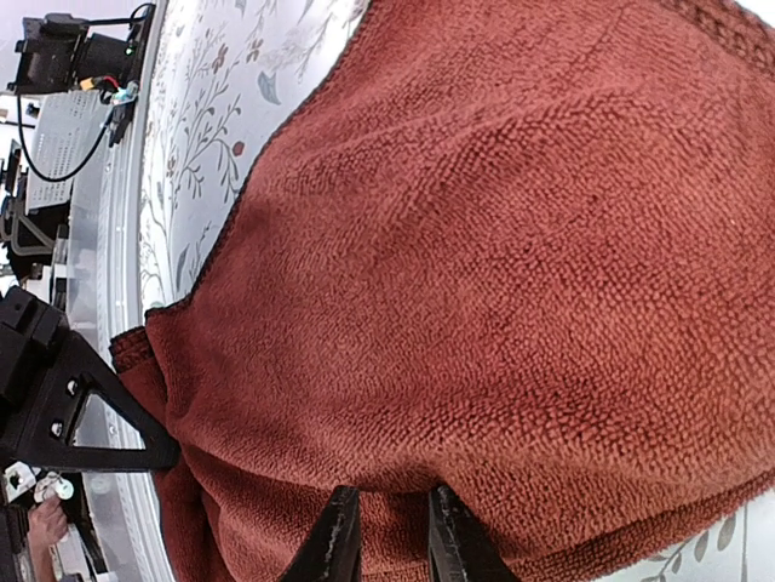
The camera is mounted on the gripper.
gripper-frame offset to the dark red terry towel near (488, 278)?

1.9 cm right / 5.4 cm up / 1.2 cm forward

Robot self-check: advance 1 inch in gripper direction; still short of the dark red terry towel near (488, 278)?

no

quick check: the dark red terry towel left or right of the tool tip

right

